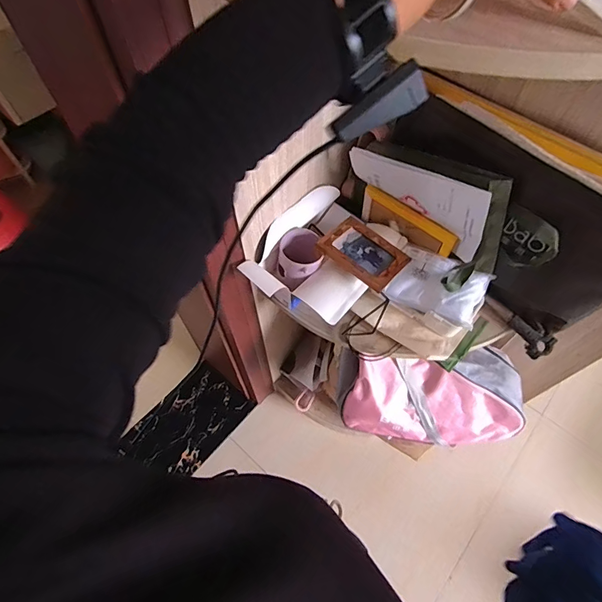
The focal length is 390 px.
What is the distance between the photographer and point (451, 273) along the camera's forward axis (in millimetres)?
745

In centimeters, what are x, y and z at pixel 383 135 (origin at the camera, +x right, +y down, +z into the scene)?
(16.2, -32.4, 76.8)

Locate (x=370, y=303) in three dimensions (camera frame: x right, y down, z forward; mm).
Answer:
(137, 4, 779)

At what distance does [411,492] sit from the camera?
1.256 m

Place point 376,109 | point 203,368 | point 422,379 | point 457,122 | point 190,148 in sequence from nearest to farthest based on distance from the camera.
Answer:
point 190,148, point 376,109, point 457,122, point 422,379, point 203,368

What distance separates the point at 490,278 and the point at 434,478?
80.7 cm

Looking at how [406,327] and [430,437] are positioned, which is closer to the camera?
[406,327]

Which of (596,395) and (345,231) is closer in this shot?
(345,231)

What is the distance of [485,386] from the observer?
0.880m

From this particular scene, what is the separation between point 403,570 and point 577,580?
91.4cm

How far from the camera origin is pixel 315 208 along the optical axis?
0.825 meters

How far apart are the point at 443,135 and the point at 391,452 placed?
1.031m

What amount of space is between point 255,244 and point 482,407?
2.061 ft

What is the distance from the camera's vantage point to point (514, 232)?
25.87 inches

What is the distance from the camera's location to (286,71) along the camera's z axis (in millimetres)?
238

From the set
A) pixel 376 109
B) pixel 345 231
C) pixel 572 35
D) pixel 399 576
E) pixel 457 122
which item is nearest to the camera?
pixel 376 109

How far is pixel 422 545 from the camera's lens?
1178 millimetres

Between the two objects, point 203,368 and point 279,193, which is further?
point 203,368

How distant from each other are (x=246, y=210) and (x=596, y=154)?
0.554m

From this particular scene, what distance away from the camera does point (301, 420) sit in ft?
4.662

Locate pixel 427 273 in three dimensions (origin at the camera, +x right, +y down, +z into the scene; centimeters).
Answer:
(24.9, -5.5, 76.7)

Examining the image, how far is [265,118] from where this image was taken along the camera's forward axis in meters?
0.250

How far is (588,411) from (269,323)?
1340 mm
